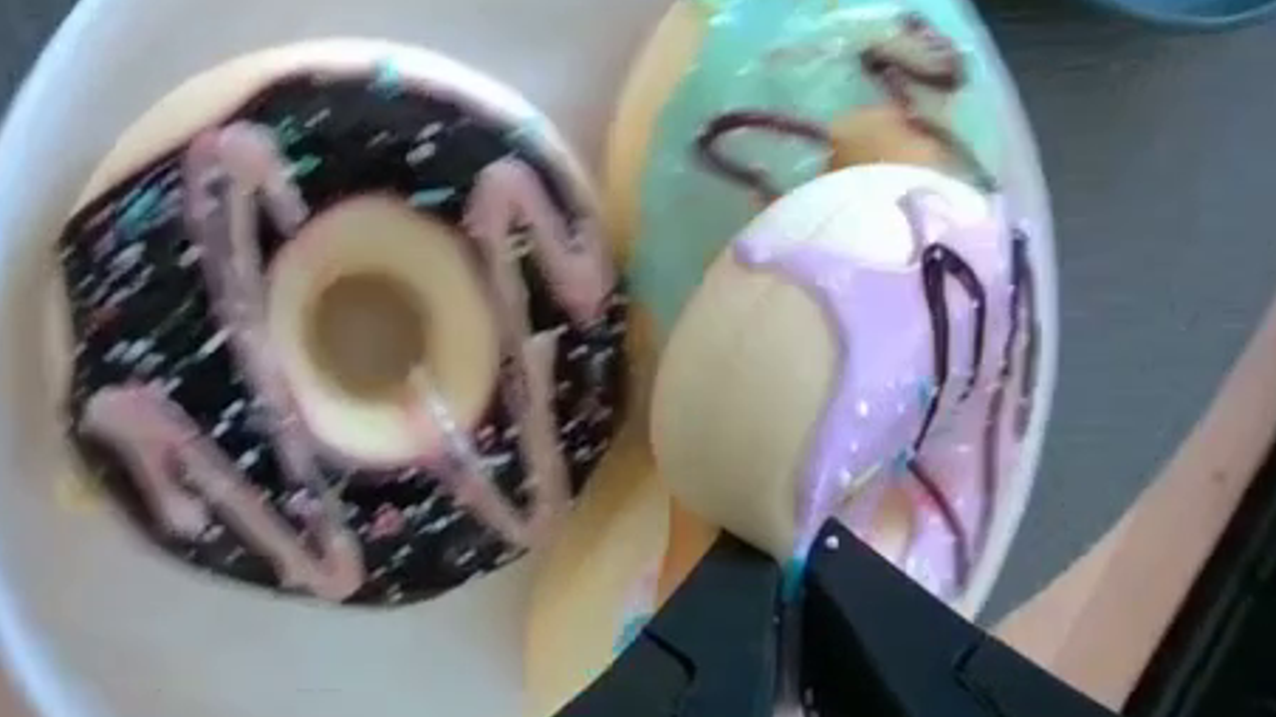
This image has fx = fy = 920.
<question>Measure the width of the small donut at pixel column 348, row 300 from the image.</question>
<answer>0.072 m.</answer>
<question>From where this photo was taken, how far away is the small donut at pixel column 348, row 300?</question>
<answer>0.124 m.</answer>
